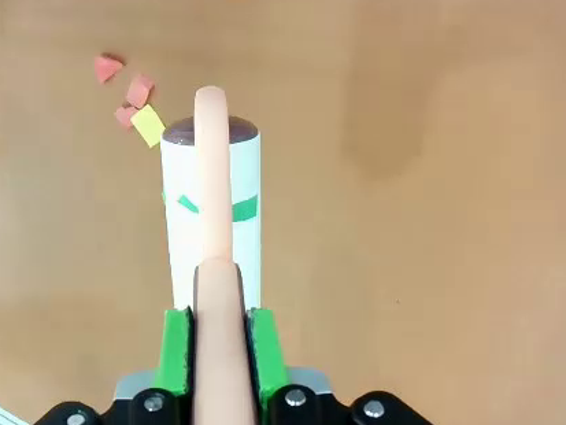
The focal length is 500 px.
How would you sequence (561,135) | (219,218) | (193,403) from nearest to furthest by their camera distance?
1. (193,403)
2. (219,218)
3. (561,135)

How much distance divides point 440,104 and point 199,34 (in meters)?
0.195

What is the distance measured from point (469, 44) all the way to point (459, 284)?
18.0 centimetres

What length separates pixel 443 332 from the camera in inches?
15.18

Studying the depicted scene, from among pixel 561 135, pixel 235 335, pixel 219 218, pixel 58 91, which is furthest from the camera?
pixel 58 91

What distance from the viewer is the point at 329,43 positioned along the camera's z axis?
0.353 meters

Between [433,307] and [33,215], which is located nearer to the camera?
[433,307]

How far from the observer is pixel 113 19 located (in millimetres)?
398

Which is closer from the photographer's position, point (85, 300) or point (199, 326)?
point (199, 326)

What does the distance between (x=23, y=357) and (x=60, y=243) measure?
0.617 ft

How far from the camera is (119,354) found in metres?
0.492

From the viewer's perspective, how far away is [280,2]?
13.99 inches

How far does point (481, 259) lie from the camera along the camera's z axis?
0.362 m

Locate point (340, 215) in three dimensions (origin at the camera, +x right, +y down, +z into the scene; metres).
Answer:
(0.045, 0.003, 0.386)

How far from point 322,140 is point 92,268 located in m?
0.267

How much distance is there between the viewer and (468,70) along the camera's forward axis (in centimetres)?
32.9

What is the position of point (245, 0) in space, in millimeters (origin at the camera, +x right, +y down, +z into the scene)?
(-26, -165, 363)

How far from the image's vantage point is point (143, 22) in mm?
391

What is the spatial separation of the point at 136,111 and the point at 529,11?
326 mm

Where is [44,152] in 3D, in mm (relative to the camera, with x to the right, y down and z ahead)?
(-237, -62, 455)

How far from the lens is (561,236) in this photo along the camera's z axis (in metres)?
0.338

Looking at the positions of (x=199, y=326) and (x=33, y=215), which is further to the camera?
(x=33, y=215)

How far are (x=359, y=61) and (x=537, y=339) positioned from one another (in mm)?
262
